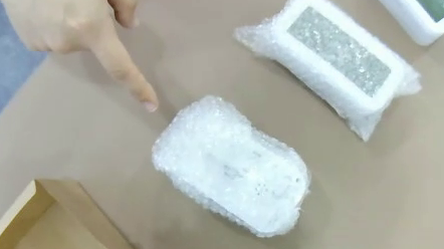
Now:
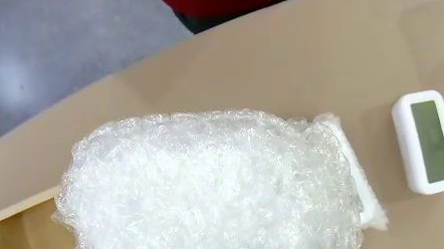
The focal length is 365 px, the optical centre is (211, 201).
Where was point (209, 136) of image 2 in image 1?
moved
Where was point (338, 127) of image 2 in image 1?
out of view
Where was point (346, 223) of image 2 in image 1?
moved
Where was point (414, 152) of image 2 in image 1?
out of view
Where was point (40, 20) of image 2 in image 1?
out of view
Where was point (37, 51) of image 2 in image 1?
out of view
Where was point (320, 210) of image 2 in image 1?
moved
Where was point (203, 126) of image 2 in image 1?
moved
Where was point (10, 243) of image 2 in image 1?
out of view
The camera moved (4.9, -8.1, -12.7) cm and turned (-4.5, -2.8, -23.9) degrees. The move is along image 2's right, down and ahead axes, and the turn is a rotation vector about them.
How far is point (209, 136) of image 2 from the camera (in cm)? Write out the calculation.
Same point in image 1: it moved, so can't triangulate
Estimated depth ≈ 10.3 cm
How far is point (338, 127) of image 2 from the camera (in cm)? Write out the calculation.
Same point in image 1: out of view, so can't triangulate
Estimated depth ≈ 43.4 cm
